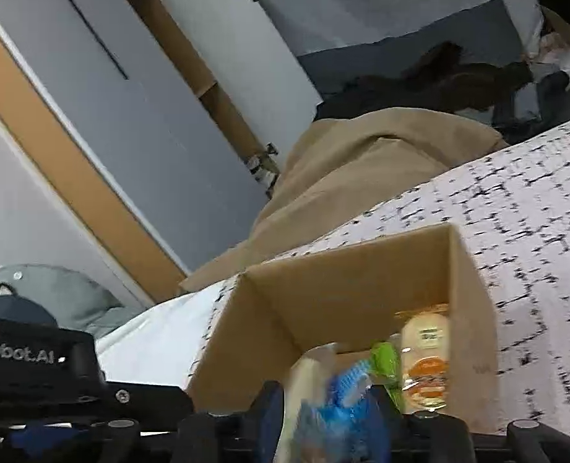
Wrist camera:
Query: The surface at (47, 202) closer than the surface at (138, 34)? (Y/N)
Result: Y
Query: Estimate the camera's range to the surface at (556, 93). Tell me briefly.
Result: Close to 119 centimetres.
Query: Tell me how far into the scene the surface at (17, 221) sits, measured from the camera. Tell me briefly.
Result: Depth: 91 centimetres.
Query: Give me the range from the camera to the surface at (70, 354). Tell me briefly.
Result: Approximately 12 centimetres.
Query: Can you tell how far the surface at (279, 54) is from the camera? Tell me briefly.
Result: Looks like 174 centimetres.
